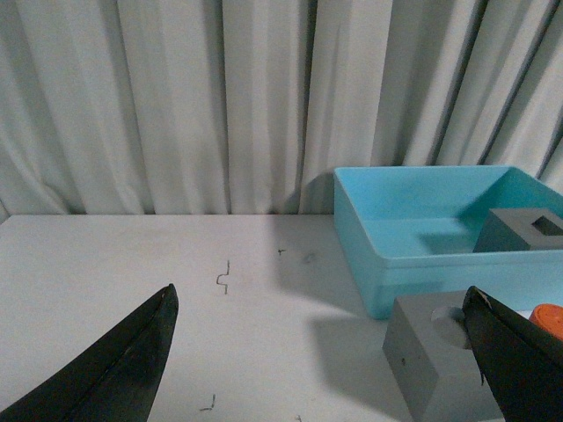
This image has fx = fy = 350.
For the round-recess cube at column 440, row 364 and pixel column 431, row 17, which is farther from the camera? pixel column 431, row 17
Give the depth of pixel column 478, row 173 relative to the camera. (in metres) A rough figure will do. 0.58 m
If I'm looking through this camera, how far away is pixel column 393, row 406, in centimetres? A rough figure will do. 33 cm
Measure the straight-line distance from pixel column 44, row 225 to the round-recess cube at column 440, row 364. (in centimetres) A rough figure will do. 61 cm
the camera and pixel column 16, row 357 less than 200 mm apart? no
